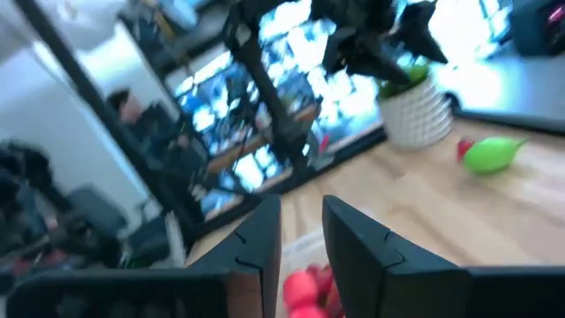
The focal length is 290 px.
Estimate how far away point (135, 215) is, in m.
2.404
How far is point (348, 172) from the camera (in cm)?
69.1
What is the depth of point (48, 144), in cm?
259.9
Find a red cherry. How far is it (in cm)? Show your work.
Pixel: (301, 292)
Opposite edges: (283, 293), (316, 284)
Apparent span = sqrt((316 - 283)**2 + (293 - 284)**2) = 34 px
Physical span ~ 4.0 cm
Distance = focal length * physical span / apparent span = 290 * 4.0 / 34 = 34.1 cm
